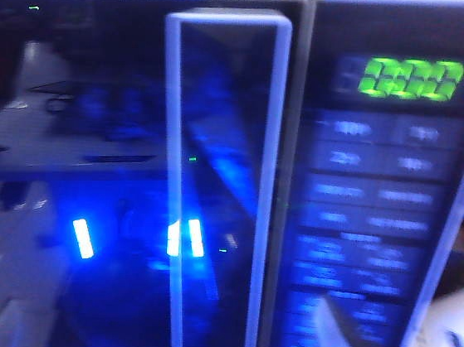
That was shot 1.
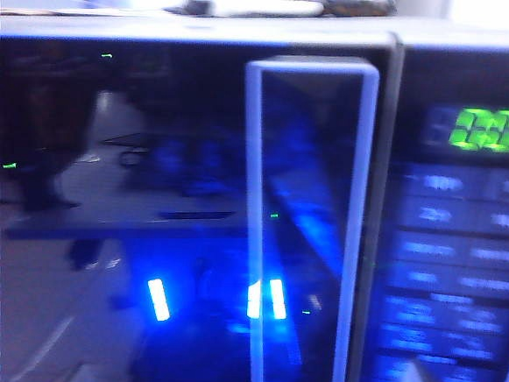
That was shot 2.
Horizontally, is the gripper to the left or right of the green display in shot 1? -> left
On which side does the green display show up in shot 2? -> right
